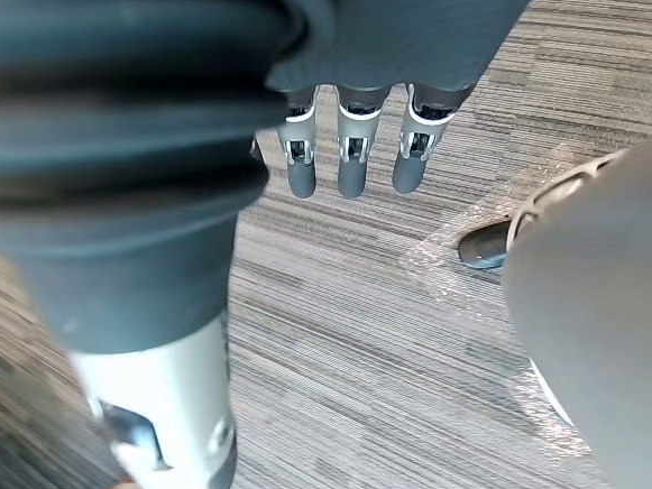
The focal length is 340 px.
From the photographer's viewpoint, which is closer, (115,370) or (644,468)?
(115,370)

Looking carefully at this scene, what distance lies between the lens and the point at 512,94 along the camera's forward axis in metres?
0.53

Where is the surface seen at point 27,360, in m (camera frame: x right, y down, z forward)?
(-0.746, 0.291, 0.819)

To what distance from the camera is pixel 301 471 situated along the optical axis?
23.66 inches

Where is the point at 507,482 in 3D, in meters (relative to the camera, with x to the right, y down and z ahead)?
(0.279, 0.366, 0.512)

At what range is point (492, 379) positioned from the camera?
20.84 inches

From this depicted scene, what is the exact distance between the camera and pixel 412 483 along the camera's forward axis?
54.7 cm

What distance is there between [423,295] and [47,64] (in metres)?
0.57

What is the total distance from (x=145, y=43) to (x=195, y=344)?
0.05m

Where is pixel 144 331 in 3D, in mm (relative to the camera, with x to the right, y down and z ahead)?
(-30, 14, 55)

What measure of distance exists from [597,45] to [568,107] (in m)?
0.09

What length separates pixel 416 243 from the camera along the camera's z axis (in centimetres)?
57.1

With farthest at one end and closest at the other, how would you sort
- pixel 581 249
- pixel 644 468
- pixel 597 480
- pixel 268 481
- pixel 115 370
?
1. pixel 268 481
2. pixel 597 480
3. pixel 581 249
4. pixel 644 468
5. pixel 115 370

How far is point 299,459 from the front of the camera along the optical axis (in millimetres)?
605

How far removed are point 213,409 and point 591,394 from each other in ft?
0.41

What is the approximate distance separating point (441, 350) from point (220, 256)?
560 millimetres

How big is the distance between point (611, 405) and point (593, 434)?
0.02m

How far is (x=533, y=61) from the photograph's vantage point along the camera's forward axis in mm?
517

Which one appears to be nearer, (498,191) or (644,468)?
(644,468)

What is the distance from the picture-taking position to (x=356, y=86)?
0.08 meters

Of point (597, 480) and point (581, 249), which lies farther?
point (597, 480)

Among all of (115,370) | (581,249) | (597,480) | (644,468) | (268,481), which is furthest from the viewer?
(268,481)

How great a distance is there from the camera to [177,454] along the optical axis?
6.5cm
